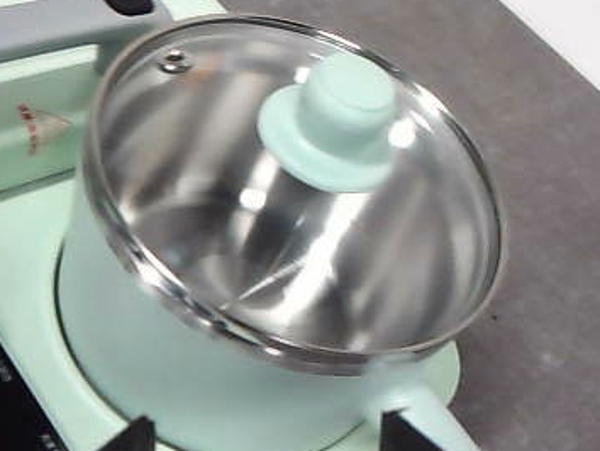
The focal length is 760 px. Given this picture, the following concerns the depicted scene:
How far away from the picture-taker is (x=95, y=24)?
0.31 meters

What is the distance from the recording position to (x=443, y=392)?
35.1 centimetres

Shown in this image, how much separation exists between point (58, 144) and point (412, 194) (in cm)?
15.4

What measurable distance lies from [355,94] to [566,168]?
1.317ft

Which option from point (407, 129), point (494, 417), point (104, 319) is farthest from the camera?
point (494, 417)

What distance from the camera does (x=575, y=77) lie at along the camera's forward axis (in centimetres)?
69.2

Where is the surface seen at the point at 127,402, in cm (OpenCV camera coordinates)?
(-6.4, 6.6, 28.0)

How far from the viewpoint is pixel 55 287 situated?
313 mm

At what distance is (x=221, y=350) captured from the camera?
23.2 centimetres

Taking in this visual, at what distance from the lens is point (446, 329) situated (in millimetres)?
259

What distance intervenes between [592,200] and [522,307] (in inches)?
5.64

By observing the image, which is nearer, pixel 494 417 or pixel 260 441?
pixel 260 441

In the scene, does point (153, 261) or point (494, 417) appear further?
point (494, 417)

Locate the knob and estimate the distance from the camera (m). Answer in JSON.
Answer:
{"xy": [333, 114], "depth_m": 0.244}

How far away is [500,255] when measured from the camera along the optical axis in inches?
11.07

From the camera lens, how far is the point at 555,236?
545 millimetres

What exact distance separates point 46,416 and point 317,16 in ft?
1.38

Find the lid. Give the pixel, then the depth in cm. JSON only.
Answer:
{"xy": [295, 216], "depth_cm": 28.3}

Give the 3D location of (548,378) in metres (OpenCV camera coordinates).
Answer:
(0.147, 0.091, 0.459)
